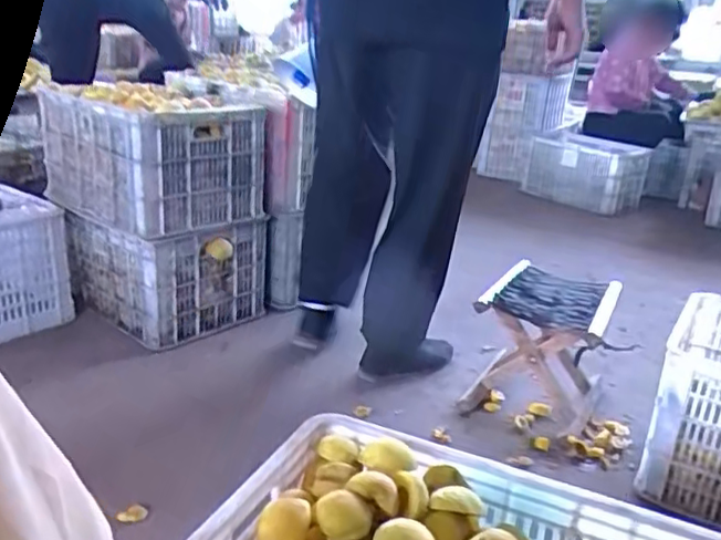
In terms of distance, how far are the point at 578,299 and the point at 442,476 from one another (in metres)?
0.668

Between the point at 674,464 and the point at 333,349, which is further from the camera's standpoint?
the point at 333,349

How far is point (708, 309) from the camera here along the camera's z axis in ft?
4.352

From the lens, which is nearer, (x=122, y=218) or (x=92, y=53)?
(x=122, y=218)

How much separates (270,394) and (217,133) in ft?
1.836

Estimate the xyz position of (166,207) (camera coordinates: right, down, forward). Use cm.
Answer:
(-40.1, -12.9, 137.9)

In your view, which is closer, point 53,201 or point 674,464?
point 674,464

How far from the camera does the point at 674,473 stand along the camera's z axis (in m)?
1.138

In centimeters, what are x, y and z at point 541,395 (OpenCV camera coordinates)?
(38.4, 26.6, 141.7)

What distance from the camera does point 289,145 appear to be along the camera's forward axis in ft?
5.060

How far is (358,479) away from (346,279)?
0.878 metres

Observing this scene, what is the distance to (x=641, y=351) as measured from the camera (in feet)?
5.047

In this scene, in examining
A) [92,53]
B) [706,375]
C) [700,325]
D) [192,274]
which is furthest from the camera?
[92,53]

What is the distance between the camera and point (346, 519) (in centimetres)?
69.9

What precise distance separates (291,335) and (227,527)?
2.641ft

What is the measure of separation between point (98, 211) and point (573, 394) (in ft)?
3.675

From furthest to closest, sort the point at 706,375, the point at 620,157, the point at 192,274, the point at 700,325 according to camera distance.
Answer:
the point at 620,157, the point at 192,274, the point at 700,325, the point at 706,375

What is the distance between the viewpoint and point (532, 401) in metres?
1.429

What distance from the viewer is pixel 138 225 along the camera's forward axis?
1392 millimetres

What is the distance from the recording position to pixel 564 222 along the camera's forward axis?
258.5 centimetres

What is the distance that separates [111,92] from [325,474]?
107.4 cm

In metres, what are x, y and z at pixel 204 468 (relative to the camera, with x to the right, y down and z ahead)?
(-0.321, 0.407, 1.369)

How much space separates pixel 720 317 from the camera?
132.3 centimetres
